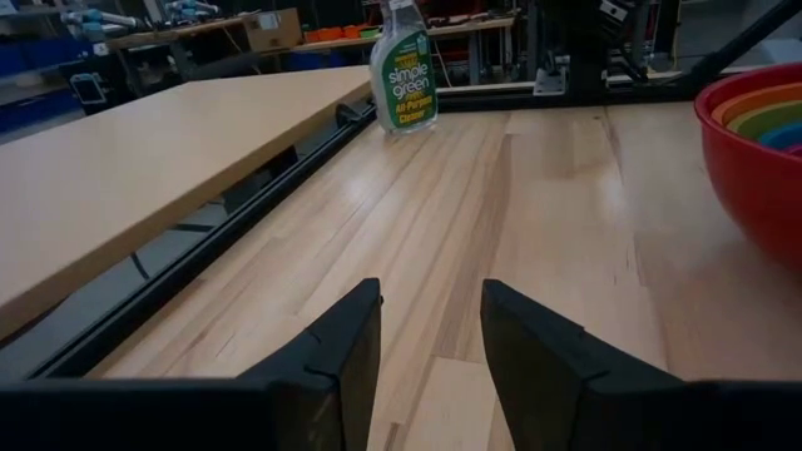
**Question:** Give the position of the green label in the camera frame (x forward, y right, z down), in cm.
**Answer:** (63.4, 0.6, -25.0)

